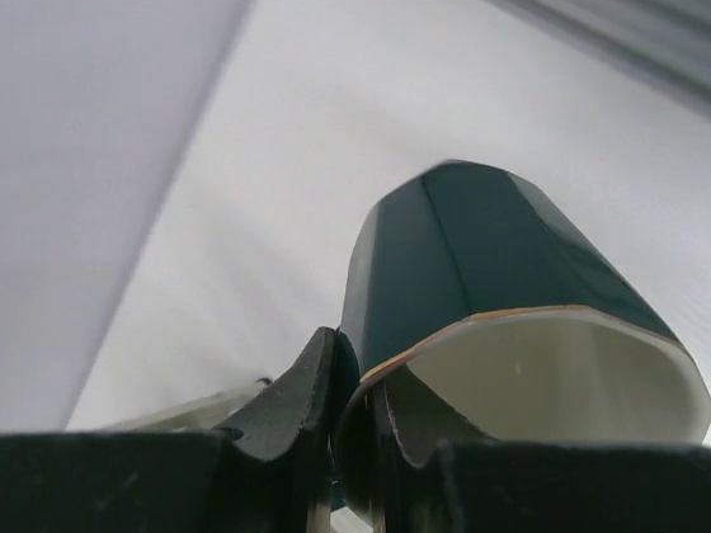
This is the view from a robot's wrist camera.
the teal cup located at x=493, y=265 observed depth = 4.2 in.
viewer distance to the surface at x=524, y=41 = 13.4 in.
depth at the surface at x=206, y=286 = 21.2 in.
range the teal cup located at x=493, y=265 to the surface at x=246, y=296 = 16.5 in.
